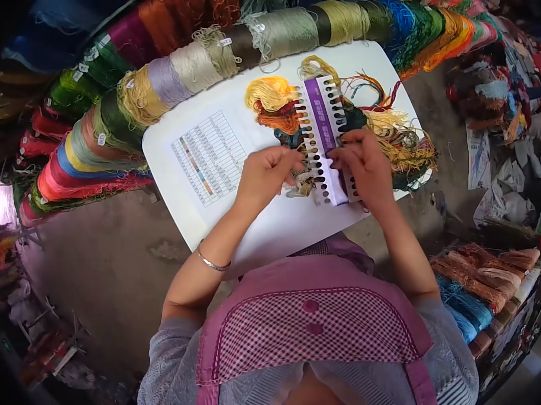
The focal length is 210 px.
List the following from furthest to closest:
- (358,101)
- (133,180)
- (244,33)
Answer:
(133,180) > (358,101) > (244,33)

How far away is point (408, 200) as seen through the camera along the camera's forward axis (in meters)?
1.249

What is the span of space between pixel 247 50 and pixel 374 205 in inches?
13.25

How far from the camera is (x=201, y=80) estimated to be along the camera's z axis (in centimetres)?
32.1

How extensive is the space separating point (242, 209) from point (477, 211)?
210.4cm

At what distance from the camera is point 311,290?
0.236m

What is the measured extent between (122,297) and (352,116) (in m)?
2.053

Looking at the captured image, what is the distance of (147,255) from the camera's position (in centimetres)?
133.8

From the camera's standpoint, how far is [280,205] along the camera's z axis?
405 mm

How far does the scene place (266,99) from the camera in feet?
1.111

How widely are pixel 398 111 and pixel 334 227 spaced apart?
0.297 metres

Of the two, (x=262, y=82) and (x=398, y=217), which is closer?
(x=398, y=217)

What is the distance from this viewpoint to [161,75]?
28.5cm

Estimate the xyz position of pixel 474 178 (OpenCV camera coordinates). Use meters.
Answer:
(1.780, -0.215, 1.167)

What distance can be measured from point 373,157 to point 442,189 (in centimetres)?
149.5

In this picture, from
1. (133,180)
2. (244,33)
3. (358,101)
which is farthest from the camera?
(133,180)

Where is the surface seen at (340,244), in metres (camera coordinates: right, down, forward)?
(0.169, 0.101, 0.484)

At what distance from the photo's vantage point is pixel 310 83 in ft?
1.121

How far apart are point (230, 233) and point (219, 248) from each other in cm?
3.1

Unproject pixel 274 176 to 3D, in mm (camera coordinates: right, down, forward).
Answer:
(6, -38, 306)

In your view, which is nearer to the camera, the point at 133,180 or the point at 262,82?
the point at 262,82

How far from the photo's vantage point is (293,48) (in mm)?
314

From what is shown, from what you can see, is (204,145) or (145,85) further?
(204,145)
